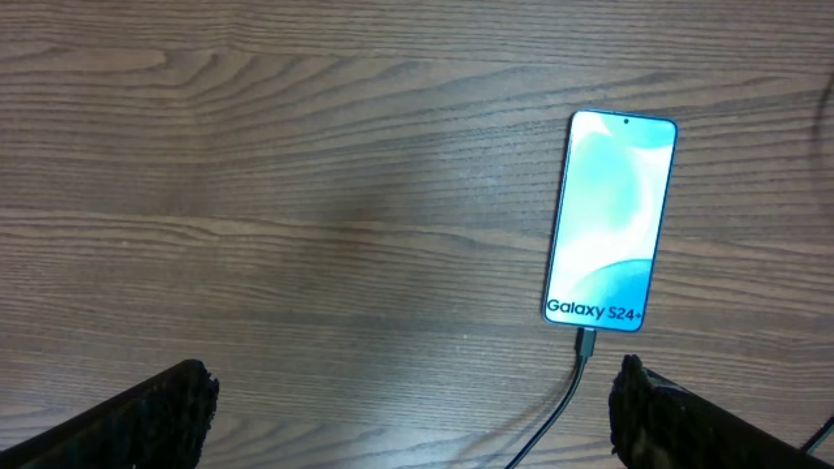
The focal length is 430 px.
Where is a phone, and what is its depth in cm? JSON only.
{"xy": [620, 143], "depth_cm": 30.2}
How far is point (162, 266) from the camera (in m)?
0.329
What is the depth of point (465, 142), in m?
0.312
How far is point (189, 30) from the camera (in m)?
0.309
